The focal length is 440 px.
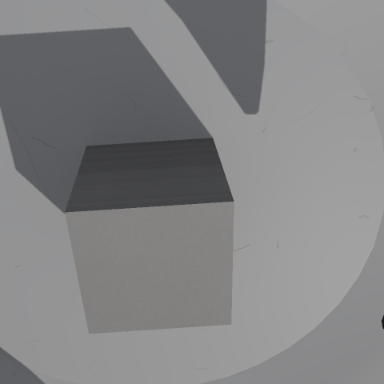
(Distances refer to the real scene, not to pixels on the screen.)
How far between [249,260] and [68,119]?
0.074 metres

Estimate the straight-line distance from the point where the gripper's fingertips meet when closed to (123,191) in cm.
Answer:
2.5

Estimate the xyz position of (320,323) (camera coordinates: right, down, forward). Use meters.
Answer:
(0.047, 0.048, 0.163)

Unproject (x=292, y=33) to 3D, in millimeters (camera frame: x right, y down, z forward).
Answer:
(25, -40, 112)

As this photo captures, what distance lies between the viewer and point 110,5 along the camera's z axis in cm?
10.5

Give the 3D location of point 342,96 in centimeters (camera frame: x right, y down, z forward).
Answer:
(4.1, -2.6, 12.1)

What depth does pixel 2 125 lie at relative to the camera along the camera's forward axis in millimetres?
117

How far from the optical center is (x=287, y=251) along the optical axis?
146 millimetres

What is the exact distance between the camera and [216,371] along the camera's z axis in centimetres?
17.2

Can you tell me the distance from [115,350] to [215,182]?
0.307ft

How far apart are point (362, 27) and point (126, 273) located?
8.3 cm

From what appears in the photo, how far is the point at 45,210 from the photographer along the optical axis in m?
0.131

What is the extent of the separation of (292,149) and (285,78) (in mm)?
21

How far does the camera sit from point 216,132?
123mm

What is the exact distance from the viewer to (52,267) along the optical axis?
14.1 cm

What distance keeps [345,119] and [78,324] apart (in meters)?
0.111

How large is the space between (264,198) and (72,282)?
6.9 cm

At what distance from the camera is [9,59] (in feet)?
0.357

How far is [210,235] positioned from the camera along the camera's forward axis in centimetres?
9.7
